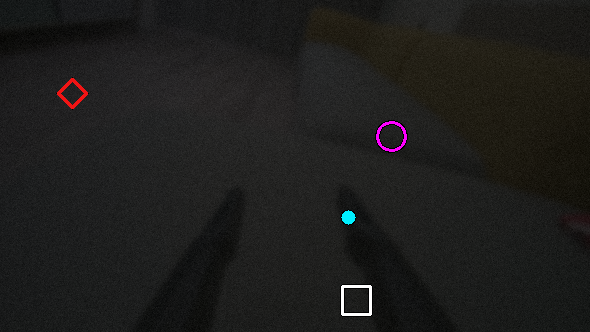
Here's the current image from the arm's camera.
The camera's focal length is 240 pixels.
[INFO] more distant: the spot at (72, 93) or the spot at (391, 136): The spot at (72, 93).
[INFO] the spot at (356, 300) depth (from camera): 19.2cm.
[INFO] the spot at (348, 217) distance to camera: 8.9cm.
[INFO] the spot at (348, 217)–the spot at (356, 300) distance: 14.2cm.
